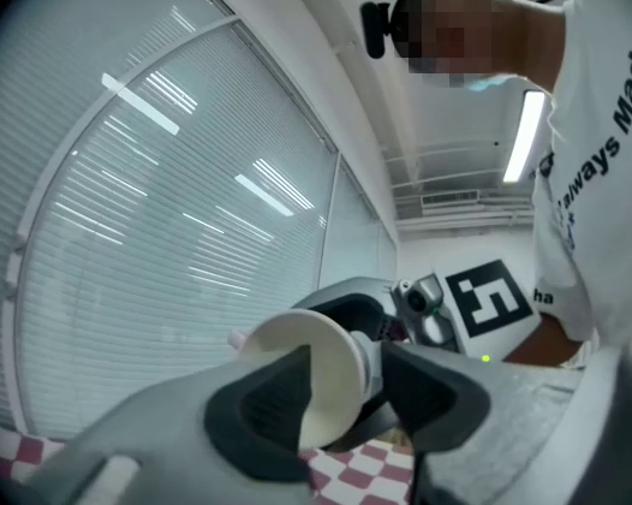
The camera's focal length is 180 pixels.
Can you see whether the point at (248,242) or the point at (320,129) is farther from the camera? the point at (320,129)
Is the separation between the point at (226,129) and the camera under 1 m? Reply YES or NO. YES
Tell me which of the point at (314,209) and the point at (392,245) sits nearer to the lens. the point at (314,209)
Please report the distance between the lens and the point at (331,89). 1.33 m
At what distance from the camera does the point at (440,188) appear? 2.71 m
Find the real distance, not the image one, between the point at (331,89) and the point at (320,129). 0.60 m
